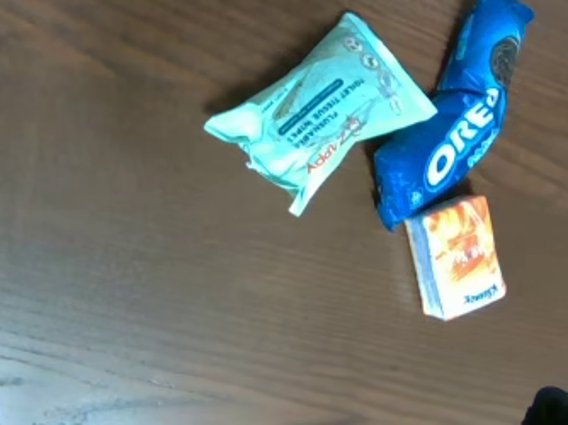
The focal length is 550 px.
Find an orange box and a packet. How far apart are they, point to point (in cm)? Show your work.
Orange box: at (460, 274), depth: about 36.3 cm
Packet: at (349, 96), depth: about 31.9 cm
Difference in the image plane: about 13.4 cm
Depth difference = 36.3 - 31.9 = 4.4 cm
Distance = sqrt(difference in the image plane^2 + depth difference^2) = sqrt(13.4^2 + 4.4^2) = 14.1 cm
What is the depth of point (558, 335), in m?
0.429
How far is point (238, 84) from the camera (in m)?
0.344
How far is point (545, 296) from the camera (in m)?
0.424
